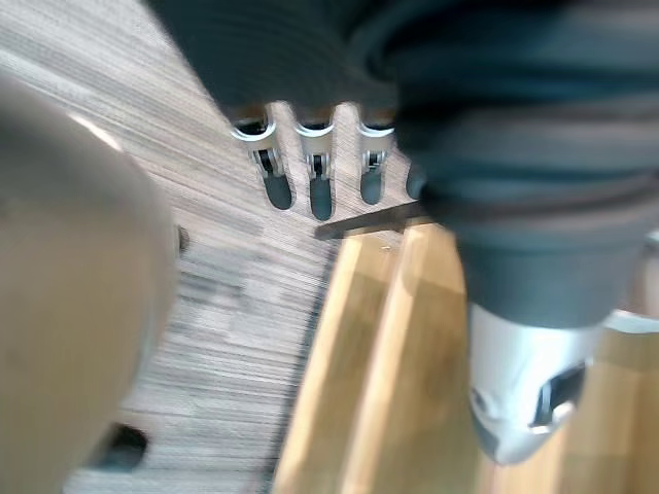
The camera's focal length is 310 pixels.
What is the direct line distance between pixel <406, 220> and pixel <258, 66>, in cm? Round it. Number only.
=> 32
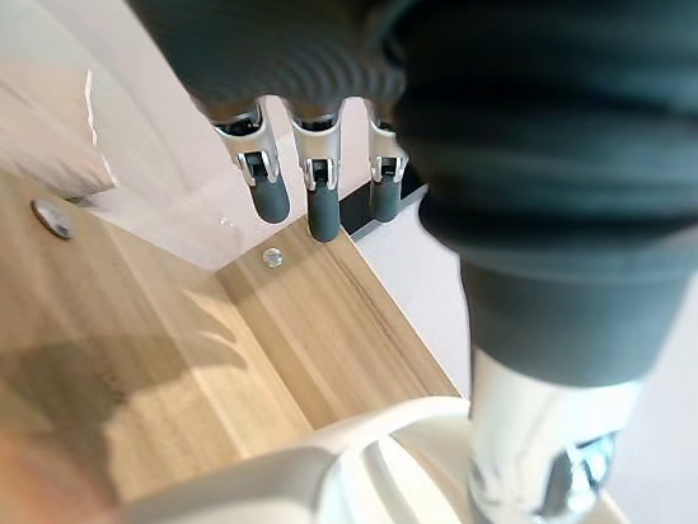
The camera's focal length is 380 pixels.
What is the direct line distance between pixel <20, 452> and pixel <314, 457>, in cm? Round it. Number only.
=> 9
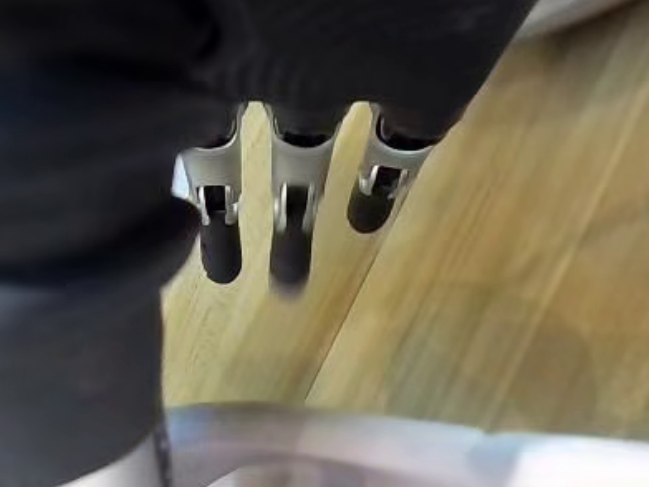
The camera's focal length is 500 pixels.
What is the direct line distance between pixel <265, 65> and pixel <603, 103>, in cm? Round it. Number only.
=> 9
